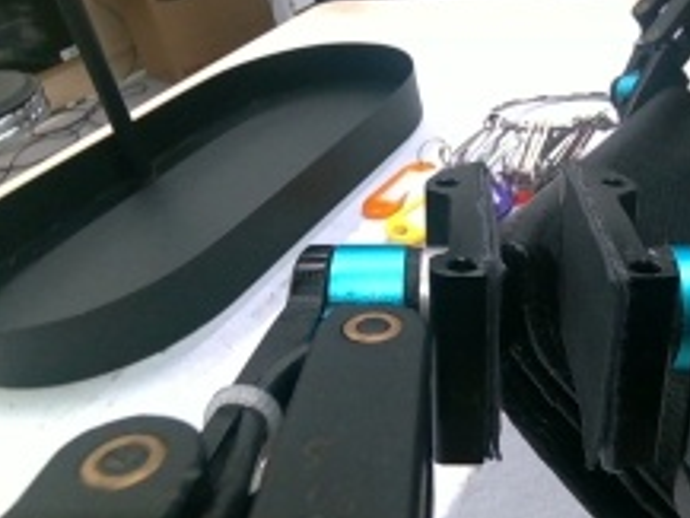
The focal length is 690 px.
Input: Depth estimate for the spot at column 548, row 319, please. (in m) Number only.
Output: 0.107
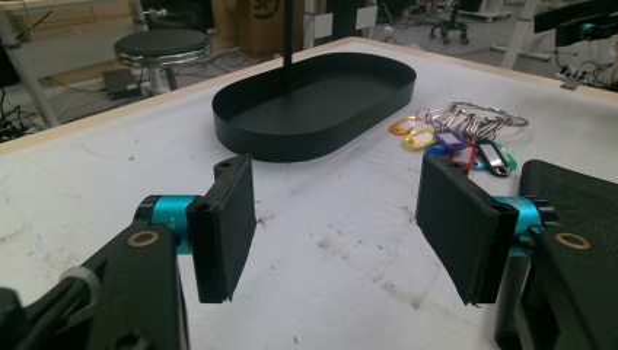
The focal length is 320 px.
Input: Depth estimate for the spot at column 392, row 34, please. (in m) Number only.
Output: 3.286
